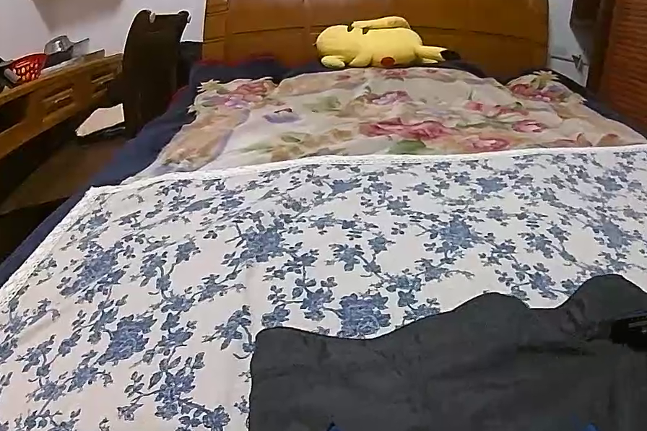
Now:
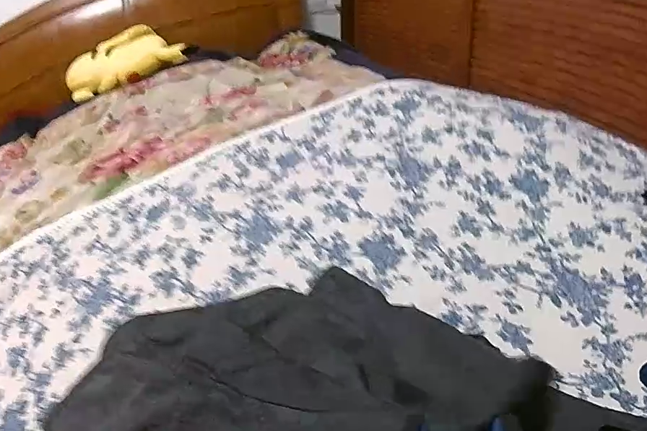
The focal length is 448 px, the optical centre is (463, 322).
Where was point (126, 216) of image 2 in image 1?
[450, 177]
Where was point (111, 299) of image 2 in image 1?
[478, 239]
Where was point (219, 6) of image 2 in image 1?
[475, 24]
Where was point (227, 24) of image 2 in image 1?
[482, 44]
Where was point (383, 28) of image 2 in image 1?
[636, 94]
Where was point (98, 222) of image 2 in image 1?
[416, 171]
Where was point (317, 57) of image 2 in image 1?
[568, 100]
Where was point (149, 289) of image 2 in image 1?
[523, 244]
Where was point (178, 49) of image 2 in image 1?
[439, 51]
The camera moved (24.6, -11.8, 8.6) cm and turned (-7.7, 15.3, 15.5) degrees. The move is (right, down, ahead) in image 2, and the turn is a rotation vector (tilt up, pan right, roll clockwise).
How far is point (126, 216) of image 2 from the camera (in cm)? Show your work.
In image 1: (450, 177)
Lens distortion: too large to triangulate
Depth ≈ 51.5 cm
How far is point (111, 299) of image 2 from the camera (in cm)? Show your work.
In image 1: (478, 239)
Lens distortion: too large to triangulate
Depth ≈ 38.4 cm
